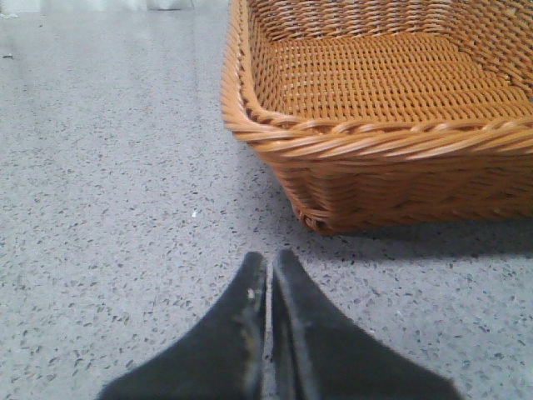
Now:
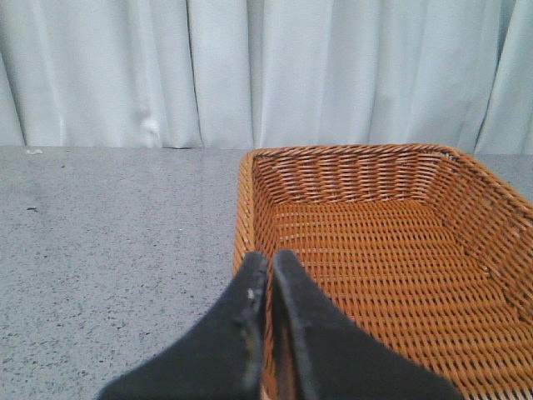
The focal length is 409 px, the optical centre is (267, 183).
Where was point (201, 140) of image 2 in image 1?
[190, 1]
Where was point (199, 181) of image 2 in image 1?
[189, 33]
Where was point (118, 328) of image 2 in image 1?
[106, 139]
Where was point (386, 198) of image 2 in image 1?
[396, 32]
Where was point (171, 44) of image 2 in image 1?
out of view
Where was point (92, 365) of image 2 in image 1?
[79, 165]
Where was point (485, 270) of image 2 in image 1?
[506, 78]
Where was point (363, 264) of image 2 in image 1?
[371, 82]
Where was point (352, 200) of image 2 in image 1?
[359, 35]
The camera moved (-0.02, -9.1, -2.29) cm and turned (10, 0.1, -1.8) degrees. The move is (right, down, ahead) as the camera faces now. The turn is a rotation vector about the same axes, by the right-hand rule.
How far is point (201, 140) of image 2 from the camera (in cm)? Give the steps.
Match in image 1: (190, 1)
Lens distortion: small
Corrected for the turn = (190, 1) rotated by (-10, -0.1, 1.8) degrees = (198, 79)
Disparity in y = 79 - 140 = -61 px
Pixels from centre = 79 - 183 = -104 px
Depth = (focal length * move down - pixels from centre * move ahead) / disparity = (409 * (-9.1) - (-104) * (-2.29)) / (-61) = (-3721.9 - 238.16) / (-61) = -3960.06 / (-61) = 64.9 cm
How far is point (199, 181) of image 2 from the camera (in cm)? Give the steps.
Match in image 1: (189, 33)
Lens distortion: small
Corrected for the turn = (189, 33) rotated by (-10, -0.1, 1.8) degrees = (195, 108)
Disparity in y = 108 - 181 = -73 px
Pixels from centre = 108 - 183 = -75 px
Depth = (focal length * move down - pixels from centre * move ahead) / disparity = (409 * (-9.1) - (-75) * (-2.29)) / (-73) = (-3721.9 - 171.75) / (-73) = -3893.65 / (-73) = 53.3 cm
